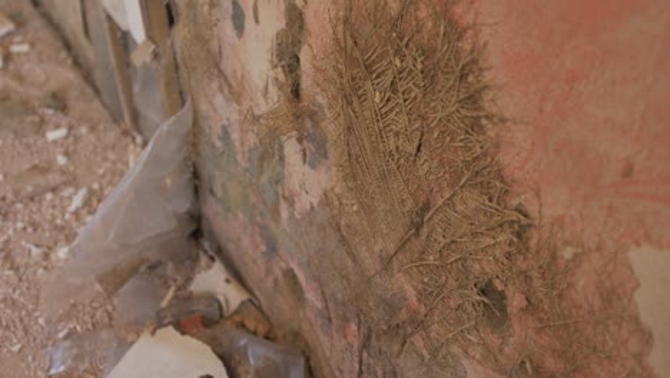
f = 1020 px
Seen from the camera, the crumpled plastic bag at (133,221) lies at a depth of 1.5 m.
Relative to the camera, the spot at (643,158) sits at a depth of 0.9 m.
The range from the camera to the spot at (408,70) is 1.0 m.
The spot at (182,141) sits 1.5 m from the camera.
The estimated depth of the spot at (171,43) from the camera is 1.4 m.
